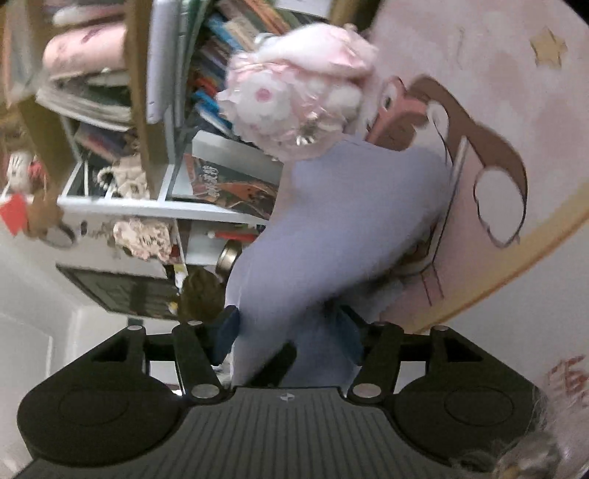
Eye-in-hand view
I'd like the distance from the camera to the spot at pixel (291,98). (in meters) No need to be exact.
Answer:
0.29 meters
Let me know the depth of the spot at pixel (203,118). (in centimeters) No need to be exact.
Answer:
48 centimeters
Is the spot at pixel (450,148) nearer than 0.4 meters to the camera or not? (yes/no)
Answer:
Yes
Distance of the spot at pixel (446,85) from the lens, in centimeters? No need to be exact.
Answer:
15 centimeters
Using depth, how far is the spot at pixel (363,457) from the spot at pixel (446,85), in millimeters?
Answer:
218 millimeters
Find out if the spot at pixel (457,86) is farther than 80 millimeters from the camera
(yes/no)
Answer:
Yes
